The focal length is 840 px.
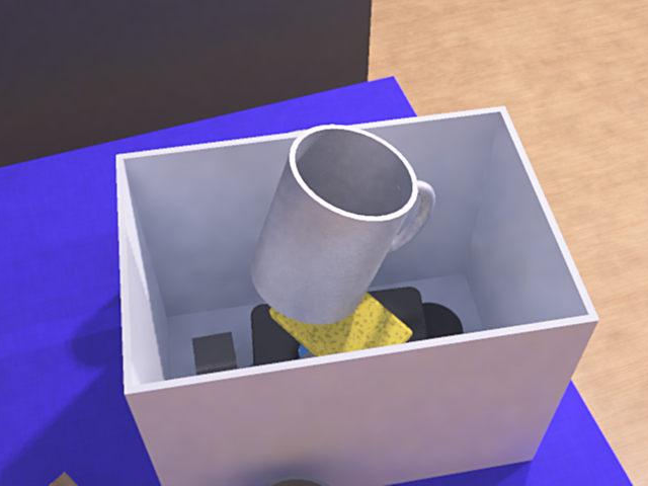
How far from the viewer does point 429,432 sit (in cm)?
63.0

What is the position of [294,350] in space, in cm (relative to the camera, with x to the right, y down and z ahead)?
(-2.6, 9.4, 73.2)

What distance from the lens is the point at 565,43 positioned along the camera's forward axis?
6.941 feet

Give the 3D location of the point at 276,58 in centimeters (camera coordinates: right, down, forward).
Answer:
(-6.0, -23.4, 106.5)

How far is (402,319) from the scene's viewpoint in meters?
0.73

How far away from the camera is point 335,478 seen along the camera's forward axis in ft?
2.19

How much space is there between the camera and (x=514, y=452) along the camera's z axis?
69.1 centimetres

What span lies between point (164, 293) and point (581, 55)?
162.0cm

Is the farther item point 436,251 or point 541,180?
point 541,180

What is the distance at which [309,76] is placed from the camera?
110.7 centimetres

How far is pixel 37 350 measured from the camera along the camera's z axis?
778 mm

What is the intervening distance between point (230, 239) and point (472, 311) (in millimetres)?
244

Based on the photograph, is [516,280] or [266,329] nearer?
[516,280]

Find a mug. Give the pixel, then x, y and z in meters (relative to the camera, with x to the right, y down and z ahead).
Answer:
(328, 243), at (0.003, 0.000, 0.547)

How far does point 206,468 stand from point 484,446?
8.70 inches

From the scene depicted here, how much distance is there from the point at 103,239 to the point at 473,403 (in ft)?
1.42

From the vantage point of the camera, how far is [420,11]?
219.3 centimetres

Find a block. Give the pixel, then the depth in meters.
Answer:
[214,353], 0.704 meters

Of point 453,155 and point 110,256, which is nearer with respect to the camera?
point 453,155
